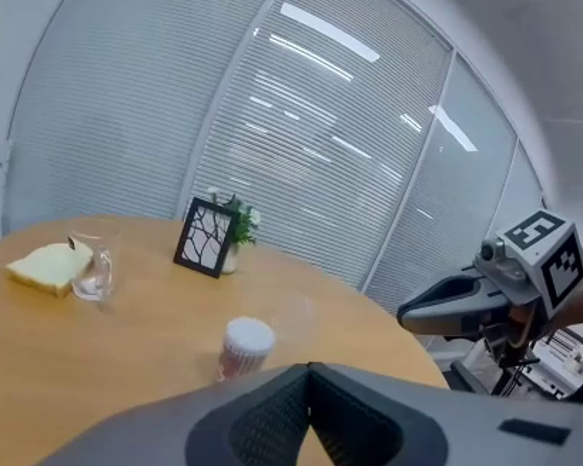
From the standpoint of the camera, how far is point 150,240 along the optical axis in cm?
53.2

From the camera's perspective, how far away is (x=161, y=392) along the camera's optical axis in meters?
0.17

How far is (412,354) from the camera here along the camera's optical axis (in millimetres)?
410

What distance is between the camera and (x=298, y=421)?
0.08 meters

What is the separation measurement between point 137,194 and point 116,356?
0.90 meters

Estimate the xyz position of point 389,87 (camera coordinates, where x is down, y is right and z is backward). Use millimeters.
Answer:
(-803, 521, -995)

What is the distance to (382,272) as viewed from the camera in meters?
1.25

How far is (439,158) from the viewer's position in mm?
1155

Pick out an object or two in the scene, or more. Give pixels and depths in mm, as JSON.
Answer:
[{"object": "container", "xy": [247, 345], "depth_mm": 192}]

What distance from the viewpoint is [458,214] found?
50.74 inches

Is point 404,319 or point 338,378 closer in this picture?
point 338,378

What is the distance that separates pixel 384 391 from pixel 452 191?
160.7 centimetres

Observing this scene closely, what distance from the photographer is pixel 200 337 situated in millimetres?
271

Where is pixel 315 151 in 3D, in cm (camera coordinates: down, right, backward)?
(-39.2, 11.3, -100.1)

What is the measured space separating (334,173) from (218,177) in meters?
0.55

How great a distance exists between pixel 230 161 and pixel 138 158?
1.357 feet

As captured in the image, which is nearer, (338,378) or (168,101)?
(338,378)

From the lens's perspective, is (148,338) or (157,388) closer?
(157,388)
